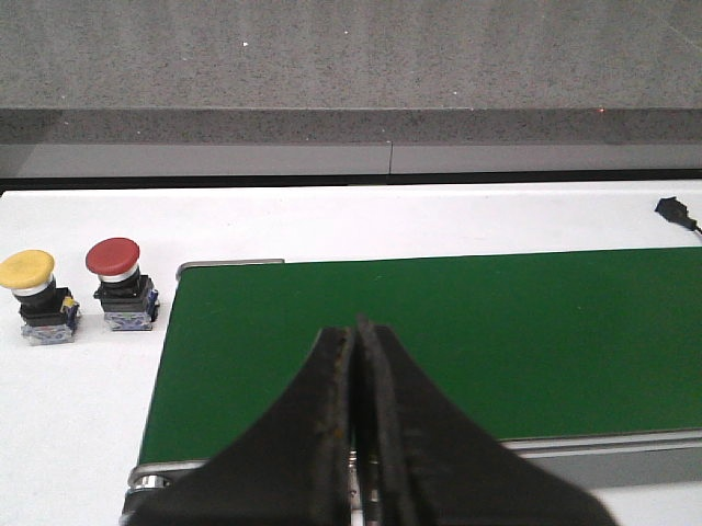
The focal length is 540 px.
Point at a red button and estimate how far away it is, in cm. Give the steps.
Position in the image: (113, 256)
Edge pixels: (86, 256), (137, 256)
Size in the image = 137 − 86 = 51 px
Physical size ≈ 3.7 cm
Distance = focal length × physical size / size in the image = 540 × 3.7 / 51 = 39.2 cm
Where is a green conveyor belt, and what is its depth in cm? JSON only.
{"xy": [566, 344], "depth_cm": 35.7}
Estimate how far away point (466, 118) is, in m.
0.542
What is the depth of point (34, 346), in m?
0.434
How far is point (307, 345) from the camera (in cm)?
35.5
